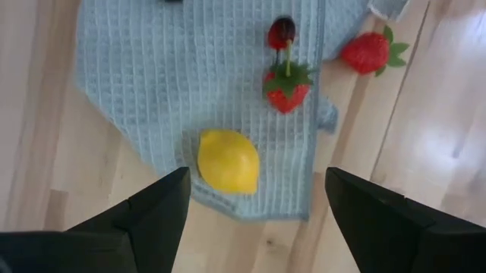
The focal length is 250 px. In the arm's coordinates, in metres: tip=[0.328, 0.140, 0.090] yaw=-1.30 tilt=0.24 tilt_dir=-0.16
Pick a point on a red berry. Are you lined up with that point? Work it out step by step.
Red berry: pixel (365, 53)
Going straight down, the gripper lands at: (248, 150)
Error right in the picture ≈ 0.090 m
Error up in the picture ≈ 0.069 m
Picture right, in the arm's axes = (cos(yaw), sin(yaw)) = (cos(-1.30), sin(-1.30)) = (0.267, -0.964)
Picture up, in the arm's axes = (-sin(yaw), cos(yaw)) = (0.964, 0.267)
Move = error right × picture right + error up × picture up = 0.090 × (0.267, -0.964) + 0.069 × (0.964, 0.267) = (0.091, -0.068) m
New position = tip + move = (0.328, 0.140) + (0.091, -0.068) = (0.419, 0.072) m
Distance to move = √(0.091² + (-0.068)²) = 0.114 m
Lined up (within 0.02 m)? 0.114 ≥ 0.02, so no
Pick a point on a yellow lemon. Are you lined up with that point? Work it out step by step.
Yellow lemon: pixel (228, 160)
Going straight down, the gripper lands at: (248, 150)
Error right in the picture ≈ -0.014 m
Error up in the picture ≈ -0.006 m
Picture right, in the arm's axes = (cos(yaw), sin(yaw)) = (cos(-1.30), sin(-1.30)) = (0.267, -0.964)
Picture up, in the arm's axes = (-sin(yaw), cos(yaw)) = (0.964, 0.267)
Move = error right × picture right + error up × picture up = -0.014 × (0.267, -0.964) + (-0.006) × (0.964, 0.267) = (-0.010, 0.012) m
New position = tip + move = (0.328, 0.140) + (-0.010, 0.012) = (0.318, 0.152) m
Distance to move = √((-0.010)² + 0.012²) = 0.016 m
Lined up (within 0.02 m)? 0.016 < 0.02, so yes
